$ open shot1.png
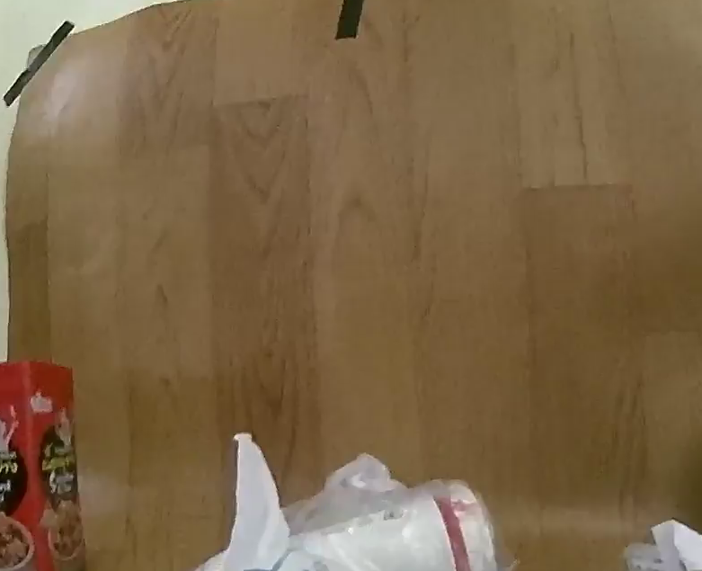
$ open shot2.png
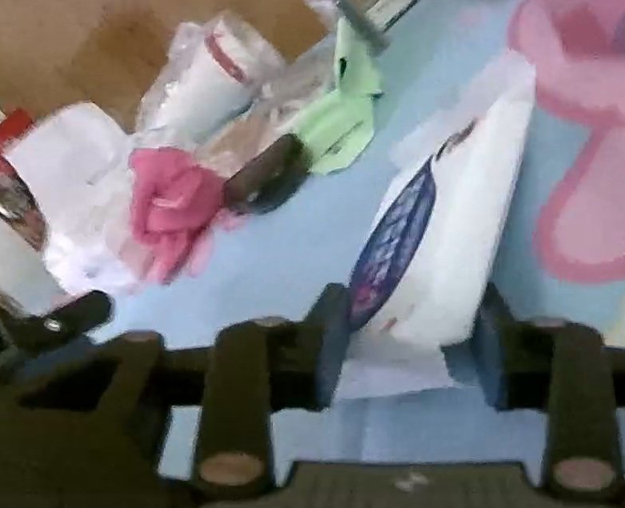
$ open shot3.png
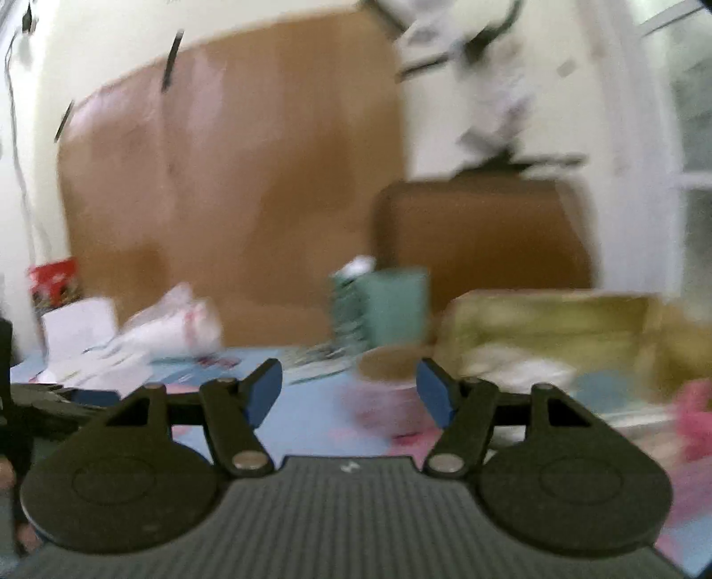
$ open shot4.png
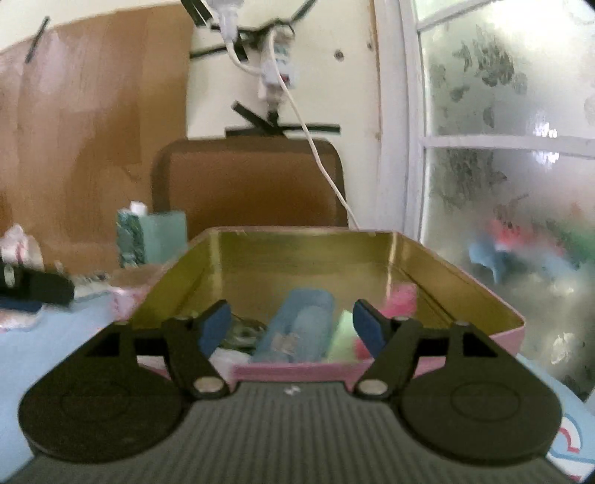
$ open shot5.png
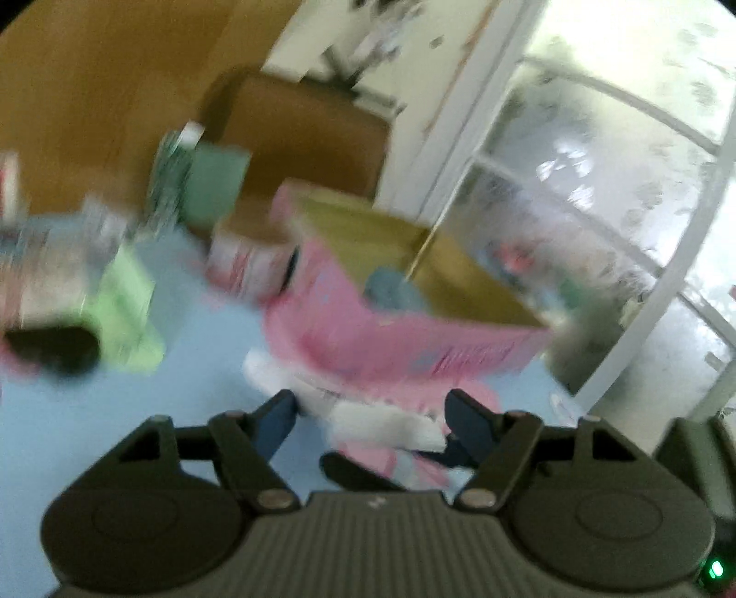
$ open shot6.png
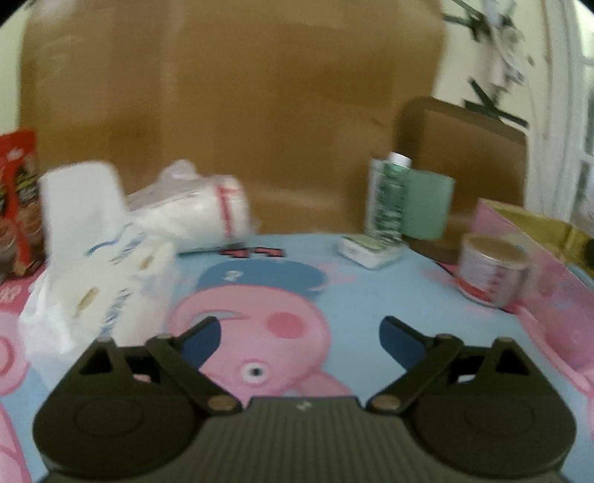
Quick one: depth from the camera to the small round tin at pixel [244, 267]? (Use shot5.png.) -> 27.8 cm.
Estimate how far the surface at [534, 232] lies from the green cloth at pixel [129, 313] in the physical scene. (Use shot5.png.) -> 63.6 cm.
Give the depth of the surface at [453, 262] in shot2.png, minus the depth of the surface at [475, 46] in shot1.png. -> -40.6 cm.
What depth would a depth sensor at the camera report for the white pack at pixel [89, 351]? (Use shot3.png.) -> 31.8 cm.
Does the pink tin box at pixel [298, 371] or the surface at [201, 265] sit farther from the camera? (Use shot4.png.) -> The surface at [201, 265].
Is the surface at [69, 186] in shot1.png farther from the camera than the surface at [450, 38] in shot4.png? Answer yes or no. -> Yes.
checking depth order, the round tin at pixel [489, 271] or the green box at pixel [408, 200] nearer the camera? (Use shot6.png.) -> The round tin.
